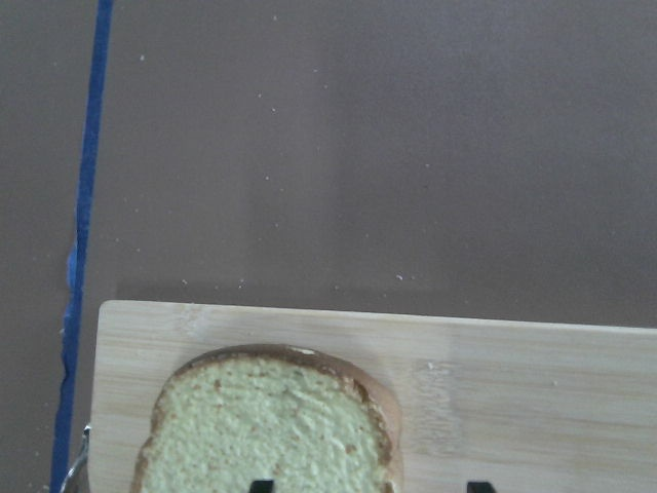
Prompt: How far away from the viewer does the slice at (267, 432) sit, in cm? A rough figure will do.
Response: 19 cm.

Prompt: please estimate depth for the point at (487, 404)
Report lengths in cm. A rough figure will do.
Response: Somewhere near 19 cm.

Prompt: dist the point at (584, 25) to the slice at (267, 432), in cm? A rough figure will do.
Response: They're about 22 cm apart.

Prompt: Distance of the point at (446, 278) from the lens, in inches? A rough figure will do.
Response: Maybe 8 in.

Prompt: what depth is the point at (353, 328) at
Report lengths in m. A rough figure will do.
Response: Approximately 0.21 m.

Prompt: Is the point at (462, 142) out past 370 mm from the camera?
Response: No.

